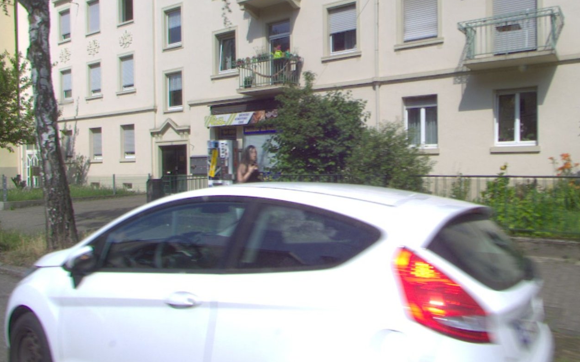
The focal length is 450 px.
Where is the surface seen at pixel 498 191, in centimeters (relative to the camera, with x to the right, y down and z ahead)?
(511, 27, 1057)

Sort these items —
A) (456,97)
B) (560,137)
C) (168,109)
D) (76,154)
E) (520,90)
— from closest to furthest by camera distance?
(560,137) → (520,90) → (456,97) → (168,109) → (76,154)

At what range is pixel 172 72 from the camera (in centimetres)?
2116

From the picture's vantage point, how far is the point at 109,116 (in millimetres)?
24328

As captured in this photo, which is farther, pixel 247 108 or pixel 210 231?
pixel 247 108

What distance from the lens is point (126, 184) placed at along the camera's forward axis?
77.8ft

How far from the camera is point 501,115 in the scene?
12563mm

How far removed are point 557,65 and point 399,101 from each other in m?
4.64

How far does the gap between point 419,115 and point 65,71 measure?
21399mm

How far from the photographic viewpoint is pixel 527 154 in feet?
38.1

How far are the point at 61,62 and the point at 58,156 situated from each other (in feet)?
71.5

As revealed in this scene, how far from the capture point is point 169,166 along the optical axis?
2216cm

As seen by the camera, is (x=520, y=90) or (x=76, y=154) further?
(x=76, y=154)

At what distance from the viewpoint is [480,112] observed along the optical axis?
40.6 ft

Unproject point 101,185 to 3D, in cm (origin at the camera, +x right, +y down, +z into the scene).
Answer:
(-809, 19, 2083)

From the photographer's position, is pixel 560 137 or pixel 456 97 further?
pixel 456 97

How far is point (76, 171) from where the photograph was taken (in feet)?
86.8

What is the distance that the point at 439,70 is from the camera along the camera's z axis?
1313 cm

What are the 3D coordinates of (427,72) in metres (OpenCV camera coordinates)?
(4.20, -3.21, 13.37)

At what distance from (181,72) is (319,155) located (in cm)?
1296

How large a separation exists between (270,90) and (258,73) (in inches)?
46.5

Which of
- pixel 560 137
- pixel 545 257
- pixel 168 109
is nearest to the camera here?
pixel 545 257

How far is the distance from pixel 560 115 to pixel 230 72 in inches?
501
